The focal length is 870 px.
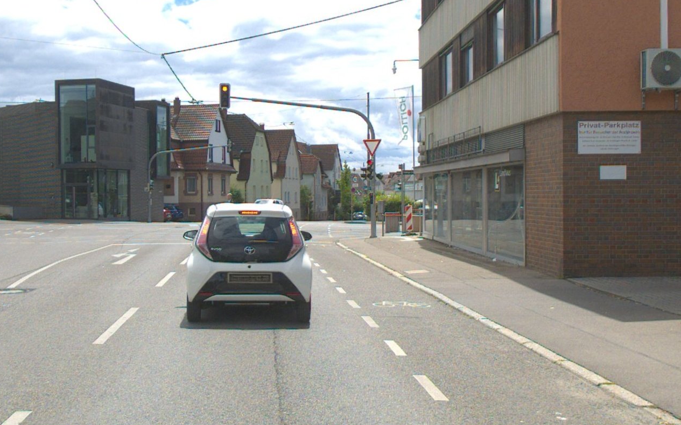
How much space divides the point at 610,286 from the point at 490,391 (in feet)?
28.4

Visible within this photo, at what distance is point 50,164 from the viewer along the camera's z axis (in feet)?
208

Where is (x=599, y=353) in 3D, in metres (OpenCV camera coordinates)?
(2.66, 1.38, 9.09)

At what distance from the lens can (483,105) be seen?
2262 centimetres

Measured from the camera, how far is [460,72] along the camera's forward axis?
26.1 metres

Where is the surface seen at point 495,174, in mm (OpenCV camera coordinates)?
(3983, -937, 22666)

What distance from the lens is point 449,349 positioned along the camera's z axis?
9431mm

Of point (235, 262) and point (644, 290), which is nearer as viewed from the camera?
point (235, 262)

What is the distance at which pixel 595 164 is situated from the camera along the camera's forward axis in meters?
16.6

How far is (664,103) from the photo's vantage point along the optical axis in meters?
16.6

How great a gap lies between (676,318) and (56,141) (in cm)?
5793

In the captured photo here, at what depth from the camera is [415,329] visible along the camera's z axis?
10.9m

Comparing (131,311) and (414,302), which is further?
(414,302)

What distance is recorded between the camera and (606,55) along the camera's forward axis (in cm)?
1648

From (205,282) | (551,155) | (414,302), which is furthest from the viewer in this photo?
(551,155)

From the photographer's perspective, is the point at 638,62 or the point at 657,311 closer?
the point at 657,311

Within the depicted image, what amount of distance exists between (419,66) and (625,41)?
16.6m

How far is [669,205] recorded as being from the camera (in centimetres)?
1673

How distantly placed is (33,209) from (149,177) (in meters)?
9.27

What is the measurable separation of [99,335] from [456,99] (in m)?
18.1

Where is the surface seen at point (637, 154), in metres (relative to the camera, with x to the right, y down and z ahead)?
(5.58, -1.04, 16.65)

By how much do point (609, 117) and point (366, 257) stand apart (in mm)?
9758

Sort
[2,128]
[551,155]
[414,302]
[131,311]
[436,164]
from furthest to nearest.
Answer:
[2,128] → [436,164] → [551,155] → [414,302] → [131,311]
